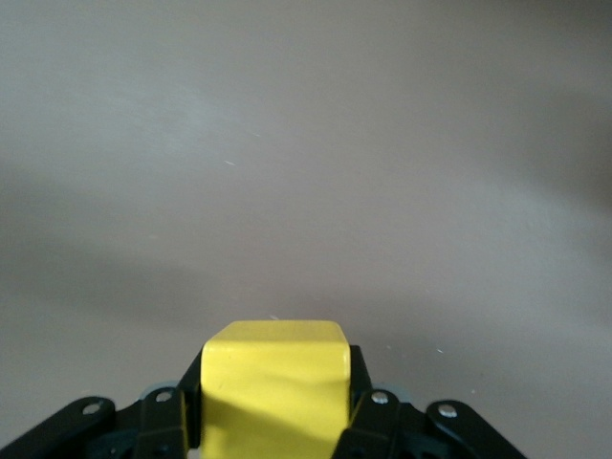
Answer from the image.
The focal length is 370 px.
Need the farther of the block at pixel (274, 387) and pixel (392, 296) from the camera. -> pixel (392, 296)
How much is the distance from the block at pixel (274, 387) to pixel (23, 222)? Give it in mm. Roughly is fine. Number only. -> 325
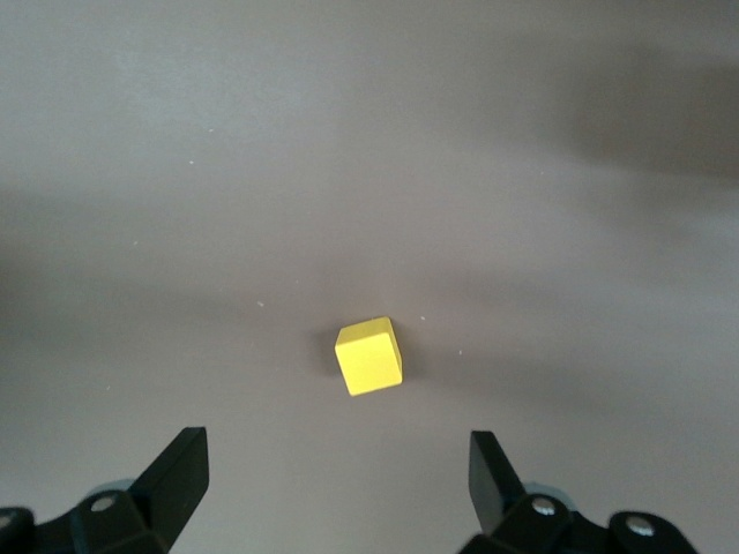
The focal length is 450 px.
Need the farther of pixel (589, 484) and pixel (306, 170) from the camera. -> pixel (589, 484)
How much is the distance from pixel (29, 29) to the block at pixel (370, 356)? Give it in mm. Roughly is fine. Number only. -> 404
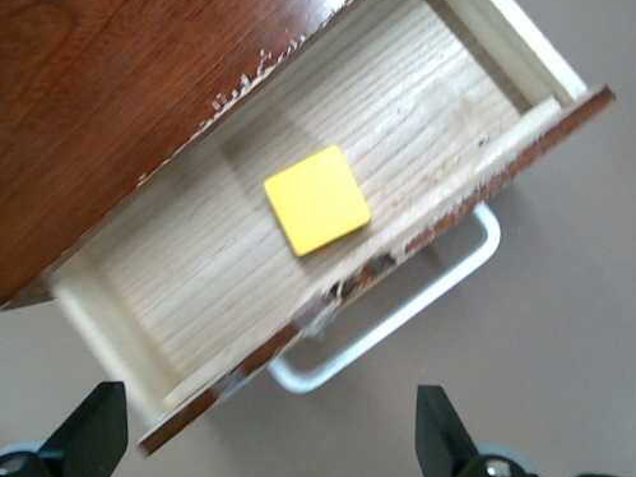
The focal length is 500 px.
Need the farther of pixel (403, 112) and pixel (171, 476) from the camera. -> pixel (171, 476)
How much is the distance from pixel (258, 403) to the block at pixel (318, 198)? Give it in mm. Roughly is fine. Number only. -> 264
